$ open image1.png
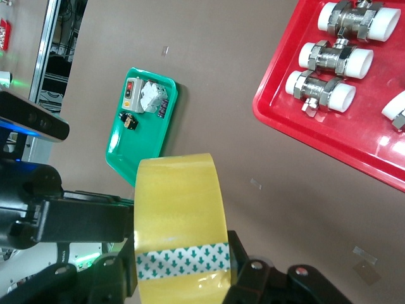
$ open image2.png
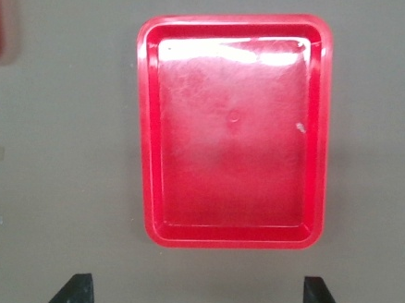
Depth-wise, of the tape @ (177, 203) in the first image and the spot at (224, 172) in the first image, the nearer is the tape @ (177, 203) in the first image.
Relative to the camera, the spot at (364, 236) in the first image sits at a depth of thirty-seven centimetres.
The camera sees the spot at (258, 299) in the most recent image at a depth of fifty-seven centimetres.
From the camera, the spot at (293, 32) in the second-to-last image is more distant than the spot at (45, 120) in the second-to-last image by twenty-two centimetres.
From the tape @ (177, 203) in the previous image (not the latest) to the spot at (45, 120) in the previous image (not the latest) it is sixteen centimetres.
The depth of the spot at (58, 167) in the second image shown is fifty-seven centimetres.
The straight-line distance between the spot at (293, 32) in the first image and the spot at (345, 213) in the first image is thirty-three centimetres.
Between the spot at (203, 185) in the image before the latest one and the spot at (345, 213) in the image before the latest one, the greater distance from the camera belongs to the spot at (345, 213) in the image before the latest one.
